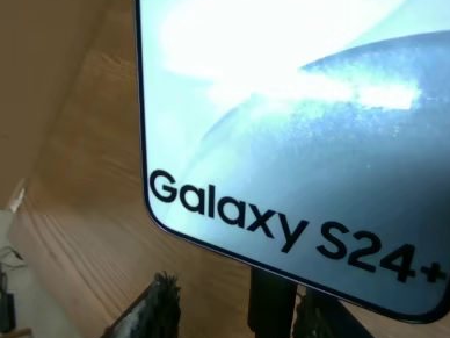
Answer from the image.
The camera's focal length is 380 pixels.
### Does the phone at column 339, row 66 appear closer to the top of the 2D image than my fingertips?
yes

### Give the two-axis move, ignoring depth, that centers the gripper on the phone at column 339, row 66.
right by 1.7 cm, up by 5.9 cm

